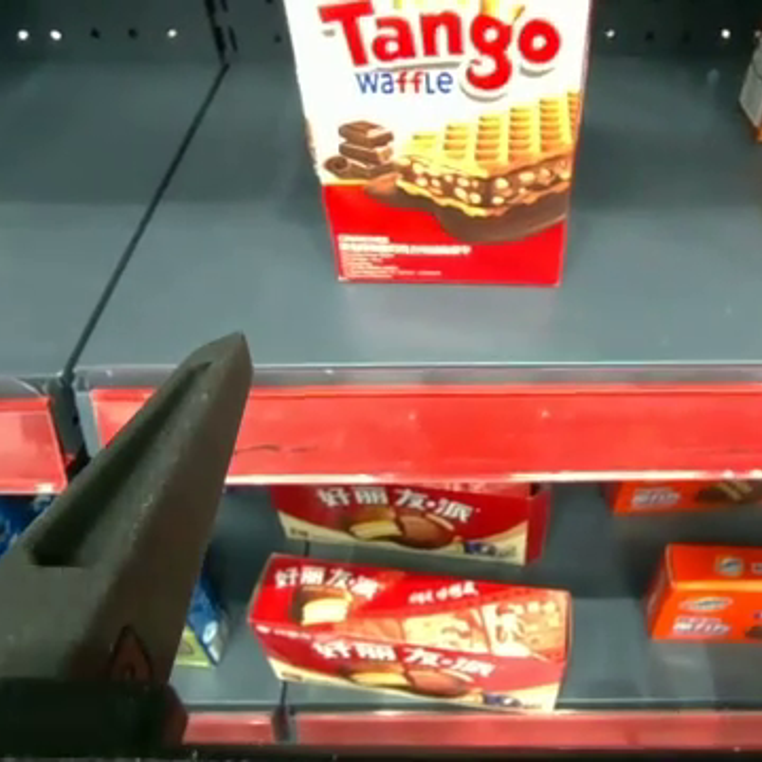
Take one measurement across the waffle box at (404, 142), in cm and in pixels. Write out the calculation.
Actual span ~ 10.9 cm
Endpoints: (310, 142), (576, 142)
Apparent span = 576 - 310 = 266 px
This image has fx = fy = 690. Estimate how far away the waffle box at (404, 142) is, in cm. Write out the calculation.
Depth = focal length * actual span / apparent span = 690 * 10.9 / 266 = 28.3 cm
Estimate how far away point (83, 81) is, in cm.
45.9
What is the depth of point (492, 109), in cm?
27.4
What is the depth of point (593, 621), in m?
0.655
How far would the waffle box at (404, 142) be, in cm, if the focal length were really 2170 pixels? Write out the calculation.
Depth = focal length * actual span / apparent span = 2170 * 10.9 / 266 = 88.9 cm
